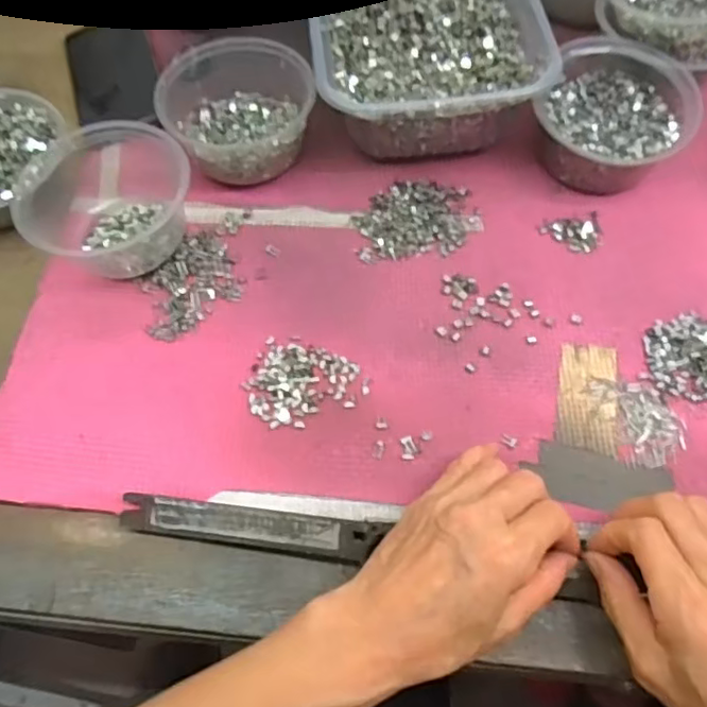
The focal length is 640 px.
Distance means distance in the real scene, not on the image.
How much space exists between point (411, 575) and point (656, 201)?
0.35 meters

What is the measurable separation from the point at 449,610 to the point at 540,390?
175mm

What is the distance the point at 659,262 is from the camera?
17.80 inches

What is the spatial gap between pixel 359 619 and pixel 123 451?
188 millimetres

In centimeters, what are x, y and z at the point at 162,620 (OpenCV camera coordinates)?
(-10.7, 15.0, 35.8)

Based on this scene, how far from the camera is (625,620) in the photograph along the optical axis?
0.31 meters

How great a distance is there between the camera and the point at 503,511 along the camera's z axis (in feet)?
1.00

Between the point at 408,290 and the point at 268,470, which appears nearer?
the point at 268,470

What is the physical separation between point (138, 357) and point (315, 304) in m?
0.12

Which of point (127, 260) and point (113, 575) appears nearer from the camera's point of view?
point (113, 575)

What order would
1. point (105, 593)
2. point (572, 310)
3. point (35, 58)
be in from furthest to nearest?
point (35, 58) → point (572, 310) → point (105, 593)

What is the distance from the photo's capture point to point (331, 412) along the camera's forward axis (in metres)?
0.40

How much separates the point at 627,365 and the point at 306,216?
0.823 feet

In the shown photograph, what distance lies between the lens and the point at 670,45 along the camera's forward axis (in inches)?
18.22

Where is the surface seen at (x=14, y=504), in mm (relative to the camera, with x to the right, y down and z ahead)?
(-203, 90, 380)

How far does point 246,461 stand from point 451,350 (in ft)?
0.49

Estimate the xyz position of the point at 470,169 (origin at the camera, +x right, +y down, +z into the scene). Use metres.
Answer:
(0.092, -0.144, 0.497)

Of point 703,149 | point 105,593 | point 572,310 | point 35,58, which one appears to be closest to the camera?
point 105,593

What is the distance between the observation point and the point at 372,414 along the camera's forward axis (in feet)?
1.32

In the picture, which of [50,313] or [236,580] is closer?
[236,580]

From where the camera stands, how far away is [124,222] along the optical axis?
470mm

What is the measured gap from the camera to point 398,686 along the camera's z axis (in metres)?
0.28

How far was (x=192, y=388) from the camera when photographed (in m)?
0.41
